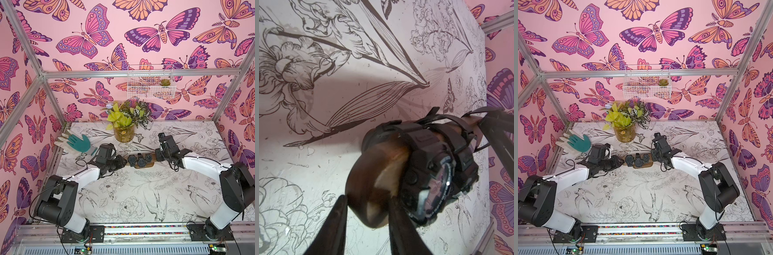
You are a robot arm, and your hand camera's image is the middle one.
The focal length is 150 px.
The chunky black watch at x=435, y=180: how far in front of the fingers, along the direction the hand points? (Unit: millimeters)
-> 6 mm
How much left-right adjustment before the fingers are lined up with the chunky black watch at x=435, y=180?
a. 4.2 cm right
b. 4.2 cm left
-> a.
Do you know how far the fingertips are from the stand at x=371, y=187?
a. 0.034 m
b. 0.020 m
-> b.
